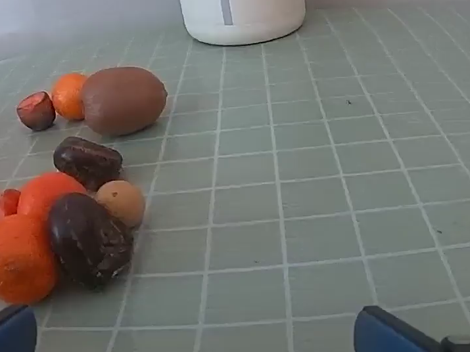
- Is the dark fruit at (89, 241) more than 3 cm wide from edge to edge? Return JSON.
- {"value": true}
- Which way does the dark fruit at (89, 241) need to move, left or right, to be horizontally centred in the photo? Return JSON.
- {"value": "right"}
